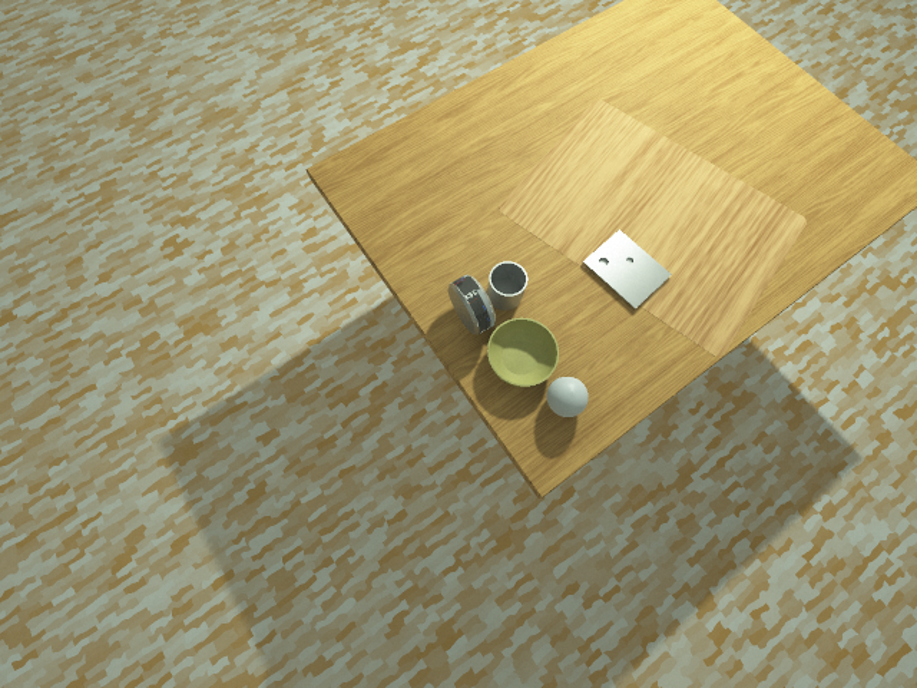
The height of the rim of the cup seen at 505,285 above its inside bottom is 0.05 meters.
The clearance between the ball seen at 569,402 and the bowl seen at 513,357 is 0.01 meters.
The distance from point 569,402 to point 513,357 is 0.11 meters.
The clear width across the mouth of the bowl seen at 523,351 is 0.10 meters.
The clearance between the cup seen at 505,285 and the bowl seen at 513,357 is 0.03 meters.
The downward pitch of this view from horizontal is 72°.
